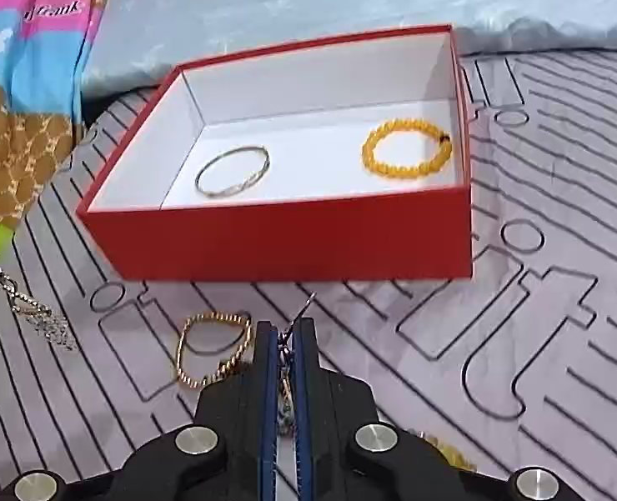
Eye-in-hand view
### Which of the surface at (88,446) or the surface at (472,2) is the shorter distance from the camera?
The surface at (88,446)

### In this photo, does the surface at (398,413) lie less than 550 millimeters from the point the shot was taken from? True or false?
True

### Find the depth of the surface at (221,447).
Approximately 78 millimeters

### Order the surface at (600,458) and the surface at (330,106) by distance to the camera: which is closest?
The surface at (600,458)

### Looking at this photo, what's the depth of the surface at (142,428)?
Approximately 261 millimeters

